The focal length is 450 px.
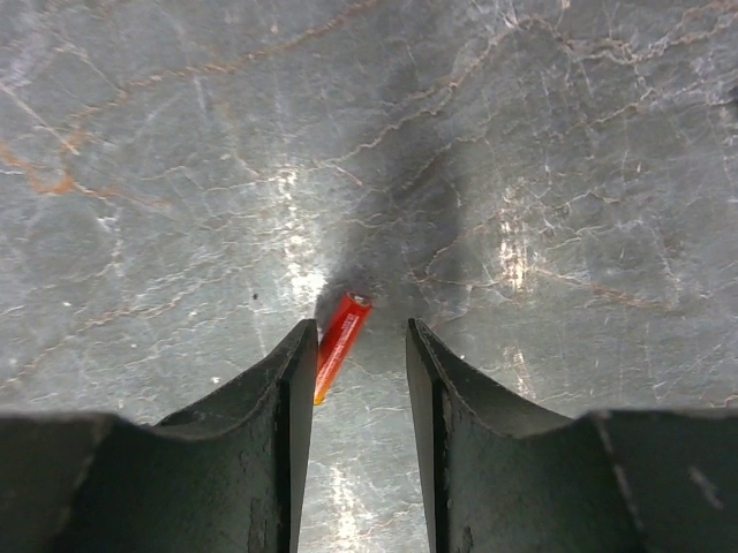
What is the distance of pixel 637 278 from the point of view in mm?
141

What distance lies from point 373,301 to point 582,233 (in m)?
0.070

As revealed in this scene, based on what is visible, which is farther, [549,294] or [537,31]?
[549,294]

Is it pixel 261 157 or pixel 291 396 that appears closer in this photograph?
pixel 291 396

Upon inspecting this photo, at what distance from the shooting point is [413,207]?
0.468 feet

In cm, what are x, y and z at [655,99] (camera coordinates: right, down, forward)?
(8.1, -5.0, 12.5)

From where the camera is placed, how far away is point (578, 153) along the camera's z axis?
0.434 ft

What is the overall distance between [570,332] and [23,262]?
0.197 meters

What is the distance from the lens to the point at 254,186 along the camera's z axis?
146 mm

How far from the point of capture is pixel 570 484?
4.1 cm

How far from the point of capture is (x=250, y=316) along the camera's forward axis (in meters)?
0.161

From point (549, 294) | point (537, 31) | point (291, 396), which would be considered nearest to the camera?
point (291, 396)

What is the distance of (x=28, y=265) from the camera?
0.543ft

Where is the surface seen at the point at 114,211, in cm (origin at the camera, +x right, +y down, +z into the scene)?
(-8.7, -2.3, 15.5)

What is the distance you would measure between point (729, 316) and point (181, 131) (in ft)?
0.604

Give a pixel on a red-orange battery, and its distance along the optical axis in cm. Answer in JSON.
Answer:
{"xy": [343, 332], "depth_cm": 15.4}

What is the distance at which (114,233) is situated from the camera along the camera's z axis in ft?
0.516

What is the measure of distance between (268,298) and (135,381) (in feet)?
0.222
